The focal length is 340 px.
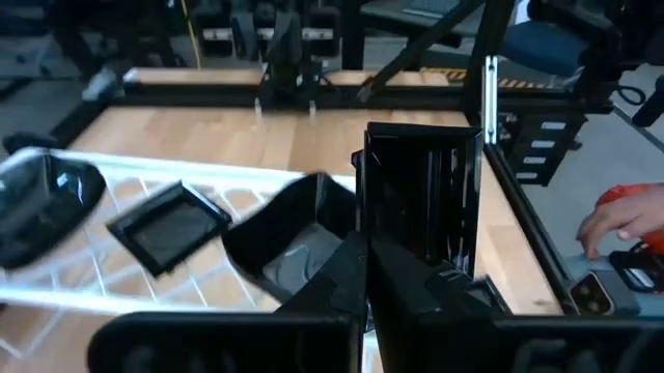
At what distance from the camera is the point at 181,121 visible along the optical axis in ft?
2.092

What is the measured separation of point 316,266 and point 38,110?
119.51 inches

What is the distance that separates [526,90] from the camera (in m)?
0.678

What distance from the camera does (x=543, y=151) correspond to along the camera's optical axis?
27.85 inches

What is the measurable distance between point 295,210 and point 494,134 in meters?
0.480

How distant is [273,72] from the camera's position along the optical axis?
647 mm

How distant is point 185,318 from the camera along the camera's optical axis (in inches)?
1.33

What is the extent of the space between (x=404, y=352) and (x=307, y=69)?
25.57 inches

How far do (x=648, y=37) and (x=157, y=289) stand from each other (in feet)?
2.502

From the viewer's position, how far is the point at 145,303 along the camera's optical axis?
0.697 feet

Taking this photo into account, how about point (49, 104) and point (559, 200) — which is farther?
point (49, 104)

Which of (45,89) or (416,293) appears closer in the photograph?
(416,293)

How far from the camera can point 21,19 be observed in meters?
2.885

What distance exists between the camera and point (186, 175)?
0.300 metres

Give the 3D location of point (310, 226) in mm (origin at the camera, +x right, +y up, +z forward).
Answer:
(-17, -26, 241)

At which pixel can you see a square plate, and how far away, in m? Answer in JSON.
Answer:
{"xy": [420, 202], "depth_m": 0.121}

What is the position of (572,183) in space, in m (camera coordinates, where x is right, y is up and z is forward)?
(1.188, 0.030, 1.667)

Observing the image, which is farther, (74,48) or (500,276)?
(74,48)
